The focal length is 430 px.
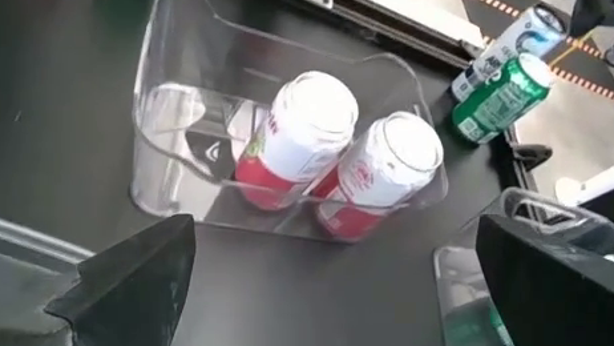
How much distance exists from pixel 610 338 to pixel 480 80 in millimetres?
581

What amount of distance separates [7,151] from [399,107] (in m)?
0.350

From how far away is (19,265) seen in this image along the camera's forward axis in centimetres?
22.7

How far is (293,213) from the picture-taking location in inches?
14.45

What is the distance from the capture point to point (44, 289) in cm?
6.6

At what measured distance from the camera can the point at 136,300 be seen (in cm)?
7.6

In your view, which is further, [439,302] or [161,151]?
[439,302]

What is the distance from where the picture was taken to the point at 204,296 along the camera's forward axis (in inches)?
13.12

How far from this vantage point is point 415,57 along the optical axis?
2.122 feet

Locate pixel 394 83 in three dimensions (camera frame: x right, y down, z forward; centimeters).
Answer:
(9.1, -9.4, 45.0)

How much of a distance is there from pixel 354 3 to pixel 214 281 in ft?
1.532

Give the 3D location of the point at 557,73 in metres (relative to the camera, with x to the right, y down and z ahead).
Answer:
(1.695, -0.672, 2.921)

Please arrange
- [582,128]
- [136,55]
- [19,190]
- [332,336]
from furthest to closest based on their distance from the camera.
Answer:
[582,128], [136,55], [332,336], [19,190]

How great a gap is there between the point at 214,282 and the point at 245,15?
33.7 centimetres

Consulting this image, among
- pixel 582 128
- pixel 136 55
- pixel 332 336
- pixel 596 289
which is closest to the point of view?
pixel 596 289

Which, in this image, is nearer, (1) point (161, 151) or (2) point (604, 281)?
(2) point (604, 281)

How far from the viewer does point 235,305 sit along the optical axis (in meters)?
0.340

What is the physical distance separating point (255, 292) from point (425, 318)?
0.566 feet

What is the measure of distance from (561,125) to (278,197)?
2715 mm

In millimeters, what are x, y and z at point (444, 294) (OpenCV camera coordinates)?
(138, 122, 438)

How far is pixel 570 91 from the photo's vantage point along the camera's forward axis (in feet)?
9.438

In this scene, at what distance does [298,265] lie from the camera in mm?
384

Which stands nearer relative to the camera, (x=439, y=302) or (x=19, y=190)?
(x=19, y=190)
